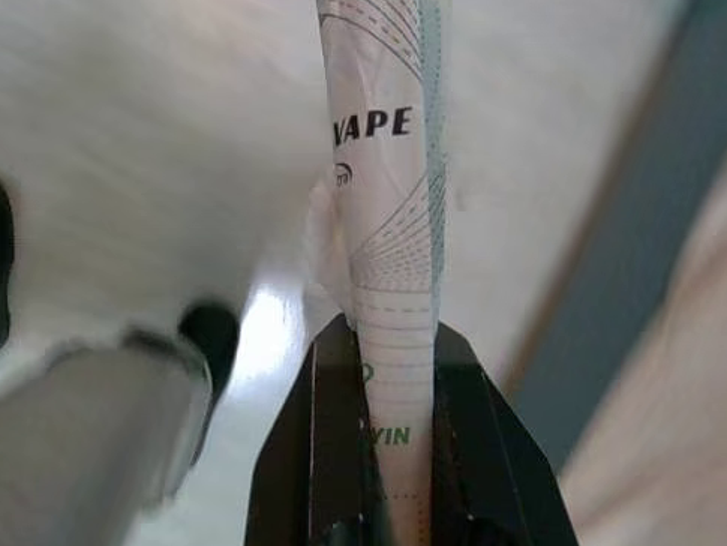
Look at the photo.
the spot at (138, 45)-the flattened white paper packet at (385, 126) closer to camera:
the flattened white paper packet at (385, 126)
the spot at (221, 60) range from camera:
62.7 centimetres
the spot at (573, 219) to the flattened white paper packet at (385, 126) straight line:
67.3 centimetres
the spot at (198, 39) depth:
62.1 centimetres
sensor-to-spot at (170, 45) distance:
61.6 centimetres
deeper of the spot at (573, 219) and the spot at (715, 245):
the spot at (573, 219)
